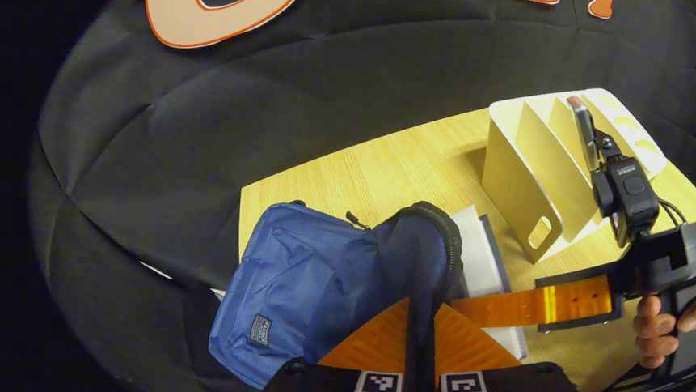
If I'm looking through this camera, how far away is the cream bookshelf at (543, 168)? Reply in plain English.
Close to 0.359 metres.
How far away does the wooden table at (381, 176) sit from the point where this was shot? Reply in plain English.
I'd say 0.576 metres.
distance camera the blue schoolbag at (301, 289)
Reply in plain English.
That's 0.346 metres.
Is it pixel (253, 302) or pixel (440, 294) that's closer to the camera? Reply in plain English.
Looks like pixel (440, 294).
